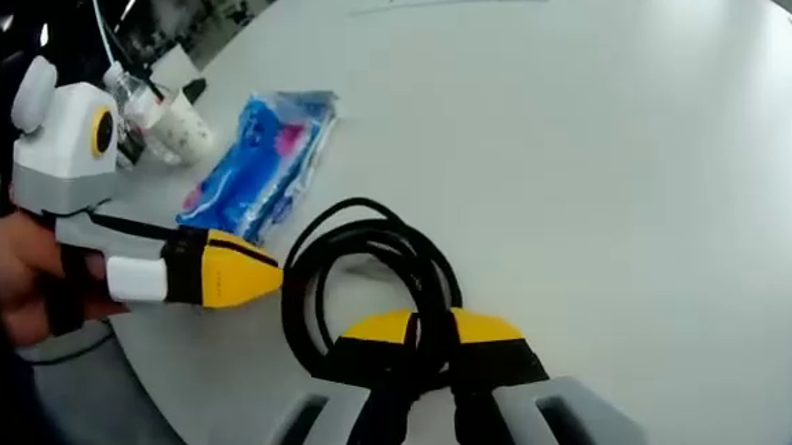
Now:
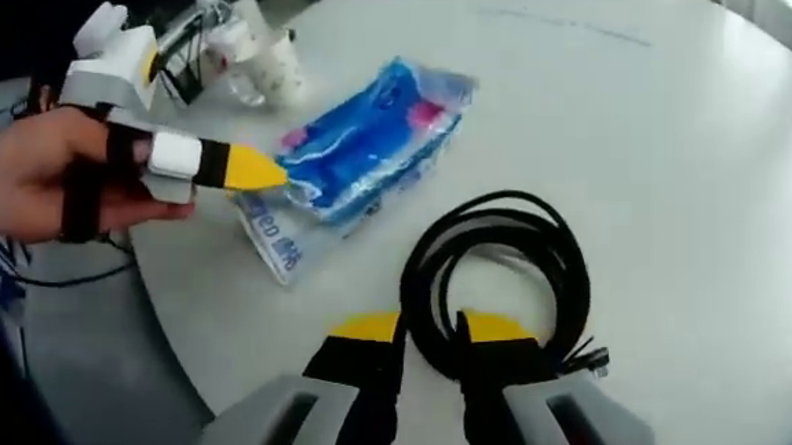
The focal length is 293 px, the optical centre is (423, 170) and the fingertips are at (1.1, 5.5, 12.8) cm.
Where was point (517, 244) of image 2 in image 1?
[369, 251]
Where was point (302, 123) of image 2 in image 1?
[206, 174]
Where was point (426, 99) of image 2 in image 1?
[287, 124]
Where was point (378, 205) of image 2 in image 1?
[259, 240]
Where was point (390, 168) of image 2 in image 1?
[264, 200]
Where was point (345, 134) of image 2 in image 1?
[224, 179]
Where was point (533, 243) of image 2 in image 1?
[387, 247]
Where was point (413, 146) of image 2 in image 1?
[282, 172]
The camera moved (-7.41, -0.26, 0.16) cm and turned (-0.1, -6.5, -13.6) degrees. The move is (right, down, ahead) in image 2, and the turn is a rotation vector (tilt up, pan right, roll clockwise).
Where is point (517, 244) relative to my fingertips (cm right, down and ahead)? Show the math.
In image 1: (369, 251)
Lens distortion: small
Without the rotation = (369, 251) rotated by (0.1, 6.5, 13.6) degrees = (385, 238)
Disparity in x = 385 − 517 = -132 px
Pixels from centre = 385 − 423 = -38 px
Depth = (focal length × move right − pixels from centre × move ahead) ÷ disparity = (293 × (-7.41) − (-38) × 0.16) ÷ (-132) = (-2171.13 − (-6.08)) ÷ (-132) = -2165.05 ÷ (-132) = 16.4 cm
Right of the camera ≈ 5.6 cm
Down from the camera ≈ 4.4 cm
Offset = (right, down, depth) − fingertips = (5.6, 4.4, 16.4) − (1.1, 5.5, 12.8) = (4.5, -1.1, 3.6) cm
Between the fingers? no
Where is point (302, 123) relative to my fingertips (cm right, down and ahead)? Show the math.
In image 1: (206, 174)
Lens distortion: too large to triangulate
Estimated depth ≈ 28.8 cm
Right of the camera ≈ -12.8 cm
Down from the camera ≈ -5.0 cm
Offset = (right, down, depth) − fingertips = (-12.8, -5.0, 28.8) − (1.1, 5.5, 12.8) = (-13.9, -10.5, 16.0) cm
Between the fingers? no
